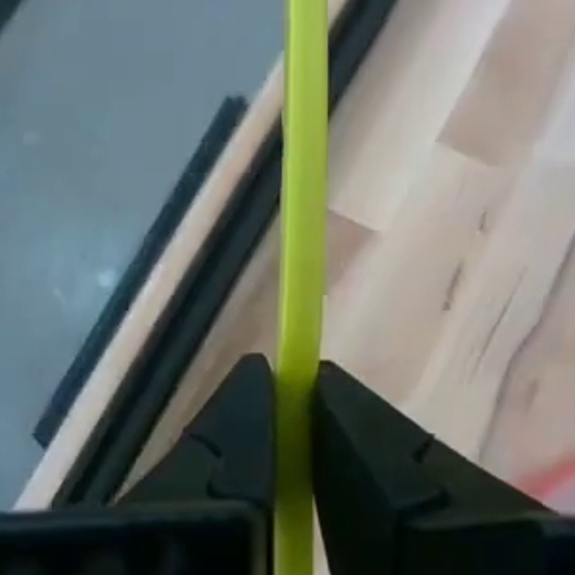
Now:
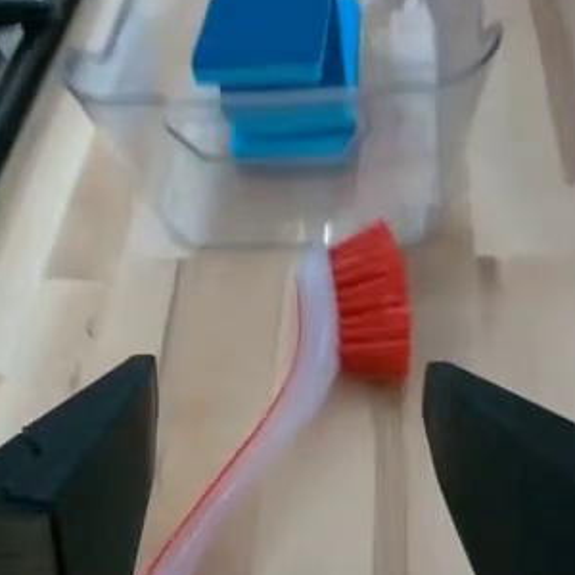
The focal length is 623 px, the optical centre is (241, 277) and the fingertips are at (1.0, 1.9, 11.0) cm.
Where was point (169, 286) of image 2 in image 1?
out of view
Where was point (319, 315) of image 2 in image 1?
out of view
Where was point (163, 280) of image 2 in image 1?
out of view
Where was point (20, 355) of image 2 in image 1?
[401, 221]
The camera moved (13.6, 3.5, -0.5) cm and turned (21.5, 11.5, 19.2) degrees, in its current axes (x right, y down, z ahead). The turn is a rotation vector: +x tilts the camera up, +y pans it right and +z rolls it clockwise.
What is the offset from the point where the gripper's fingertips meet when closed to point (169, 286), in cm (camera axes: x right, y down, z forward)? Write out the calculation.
In image 1: out of view, so can't triangulate
Depth ≈ 32.2 cm
Right of the camera = (x - centre x) × depth / focal length = (169 - 241) × 32.2 / 623 = -3.7 cm
Down from the camera = (y - centre y) × depth / focal length = (286 - 277) × 32.2 / 623 = 0.5 cm
Offset = (right, down, depth) - fingertips = (-3.7, 0.5, 32.2) - (1.0, 1.9, 11.0) = (-4.7, -1.4, 21.2) cm
Between the fingers? no
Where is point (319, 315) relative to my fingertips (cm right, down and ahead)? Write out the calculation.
In image 1: out of view, so can't triangulate
Depth ≈ 27.0 cm
Right of the camera = (x - centre x) × depth / focal length = (319 - 241) × 27.0 / 623 = 3.4 cm
Down from the camera = (y - centre y) × depth / focal length = (315 - 277) × 27.0 / 623 = 1.6 cm
Offset = (right, down, depth) - fingertips = (3.4, 1.6, 27.0) - (1.0, 1.9, 11.0) = (2.4, -0.3, 16.0) cm
Between the fingers? no
